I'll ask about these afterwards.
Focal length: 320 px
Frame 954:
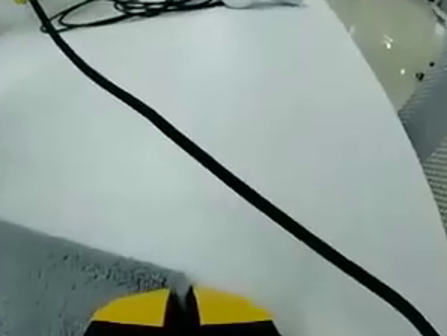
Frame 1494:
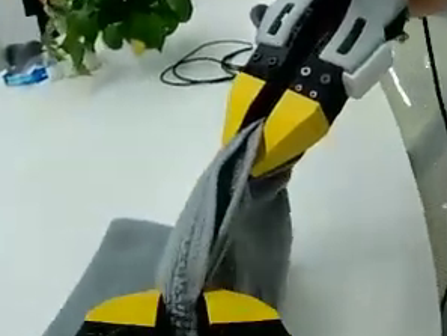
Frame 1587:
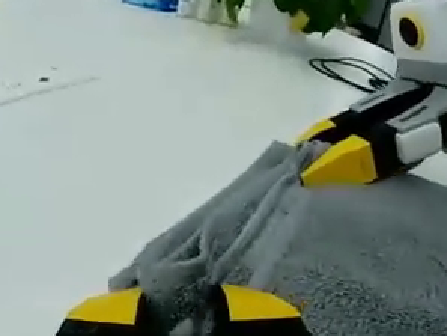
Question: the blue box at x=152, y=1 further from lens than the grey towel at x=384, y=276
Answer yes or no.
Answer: yes

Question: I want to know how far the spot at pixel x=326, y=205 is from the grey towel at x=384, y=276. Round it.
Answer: The straight-line distance between the spot at pixel x=326, y=205 and the grey towel at x=384, y=276 is 2 inches.

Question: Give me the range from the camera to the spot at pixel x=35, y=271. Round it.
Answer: Measured from the camera, the spot at pixel x=35, y=271 is 5 inches away.

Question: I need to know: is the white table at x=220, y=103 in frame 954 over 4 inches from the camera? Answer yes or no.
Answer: yes

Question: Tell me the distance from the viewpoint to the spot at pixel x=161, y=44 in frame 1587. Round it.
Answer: The distance between the lens and the spot at pixel x=161, y=44 in frame 1587 is 18 inches.

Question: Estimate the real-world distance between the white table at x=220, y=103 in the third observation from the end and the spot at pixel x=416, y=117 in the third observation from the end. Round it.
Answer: The vector from the white table at x=220, y=103 in the third observation from the end to the spot at pixel x=416, y=117 in the third observation from the end has a length of 6 inches.

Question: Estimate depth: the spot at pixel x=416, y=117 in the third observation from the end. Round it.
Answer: The spot at pixel x=416, y=117 in the third observation from the end appears at a camera distance of 9 inches.

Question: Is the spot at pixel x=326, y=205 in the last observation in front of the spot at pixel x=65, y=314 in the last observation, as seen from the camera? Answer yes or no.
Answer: no

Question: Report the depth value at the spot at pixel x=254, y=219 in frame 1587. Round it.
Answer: The spot at pixel x=254, y=219 in frame 1587 lies at roughly 6 inches from the camera.

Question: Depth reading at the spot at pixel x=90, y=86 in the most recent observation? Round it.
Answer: The camera sees the spot at pixel x=90, y=86 in the most recent observation at a depth of 11 inches.

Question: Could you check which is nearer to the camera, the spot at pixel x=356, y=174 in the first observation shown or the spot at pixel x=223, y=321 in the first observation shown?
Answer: Between the spot at pixel x=223, y=321 in the first observation shown and the spot at pixel x=356, y=174 in the first observation shown, the nearer to the camera turns out to be the spot at pixel x=223, y=321 in the first observation shown.

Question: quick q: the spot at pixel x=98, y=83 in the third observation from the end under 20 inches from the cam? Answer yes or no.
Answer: yes

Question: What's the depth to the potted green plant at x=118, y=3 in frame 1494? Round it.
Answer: The distance from the camera to the potted green plant at x=118, y=3 in frame 1494 is 23 inches.

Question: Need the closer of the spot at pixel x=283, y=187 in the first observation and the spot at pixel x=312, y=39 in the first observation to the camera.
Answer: Of the spot at pixel x=283, y=187 in the first observation and the spot at pixel x=312, y=39 in the first observation, the shallower in depth is the spot at pixel x=283, y=187 in the first observation.

